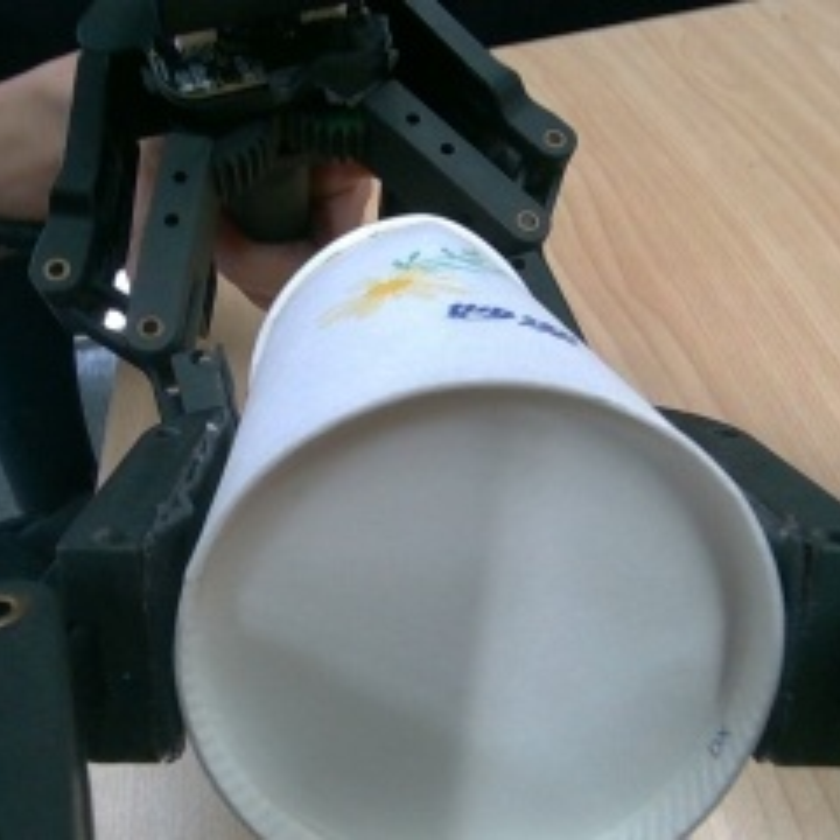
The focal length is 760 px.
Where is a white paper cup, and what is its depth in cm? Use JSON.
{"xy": [481, 638], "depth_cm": 7.0}
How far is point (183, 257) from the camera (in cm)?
14.8
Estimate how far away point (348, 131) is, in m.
0.17
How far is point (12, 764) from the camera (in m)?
0.05
